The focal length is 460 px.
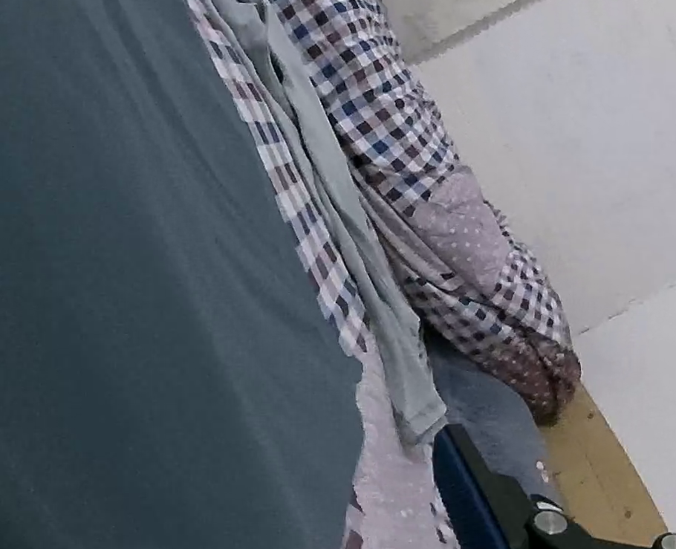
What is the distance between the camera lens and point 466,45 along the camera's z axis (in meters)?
1.215

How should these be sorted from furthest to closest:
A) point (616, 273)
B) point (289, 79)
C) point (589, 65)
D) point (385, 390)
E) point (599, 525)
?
point (616, 273) > point (589, 65) > point (599, 525) > point (289, 79) > point (385, 390)

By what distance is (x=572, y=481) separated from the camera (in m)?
0.914

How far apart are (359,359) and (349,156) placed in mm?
524

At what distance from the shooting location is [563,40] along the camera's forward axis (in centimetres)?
118.0

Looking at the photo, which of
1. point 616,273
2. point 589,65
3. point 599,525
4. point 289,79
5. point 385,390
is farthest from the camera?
point 616,273

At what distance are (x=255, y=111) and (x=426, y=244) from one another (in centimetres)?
57.0

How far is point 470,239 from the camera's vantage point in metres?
0.928

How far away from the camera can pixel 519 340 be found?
99.4 centimetres

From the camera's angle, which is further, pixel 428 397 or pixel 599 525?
pixel 599 525

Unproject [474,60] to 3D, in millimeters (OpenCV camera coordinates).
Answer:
(410, -649, 1228)

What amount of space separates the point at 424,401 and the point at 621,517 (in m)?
0.682

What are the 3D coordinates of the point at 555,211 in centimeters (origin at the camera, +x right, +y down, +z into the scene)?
(70.4, -21.5, 136.0)

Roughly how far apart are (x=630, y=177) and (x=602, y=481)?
39.14 inches

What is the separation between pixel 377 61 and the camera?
0.832m

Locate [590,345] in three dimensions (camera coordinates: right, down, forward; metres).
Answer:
(0.893, 0.235, 1.421)

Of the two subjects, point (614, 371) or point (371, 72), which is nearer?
point (371, 72)

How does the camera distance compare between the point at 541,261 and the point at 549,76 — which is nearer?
the point at 549,76

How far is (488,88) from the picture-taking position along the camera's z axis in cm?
125.2

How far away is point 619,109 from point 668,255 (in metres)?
0.574

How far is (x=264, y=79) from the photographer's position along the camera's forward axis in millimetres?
533

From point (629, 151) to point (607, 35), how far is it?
1.305 feet

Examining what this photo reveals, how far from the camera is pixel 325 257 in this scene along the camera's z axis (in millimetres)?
488
